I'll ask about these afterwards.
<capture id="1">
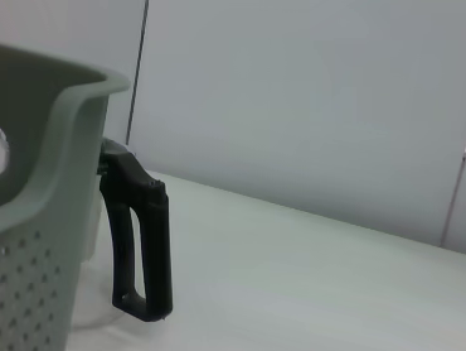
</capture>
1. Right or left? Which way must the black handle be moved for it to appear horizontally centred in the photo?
Right
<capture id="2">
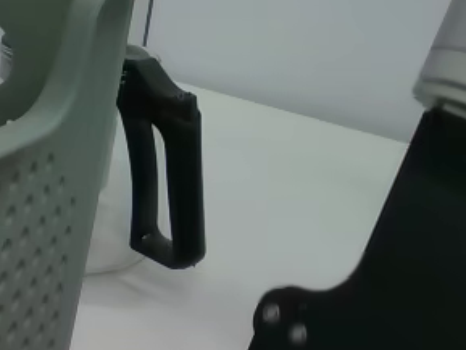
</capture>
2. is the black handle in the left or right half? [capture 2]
Left
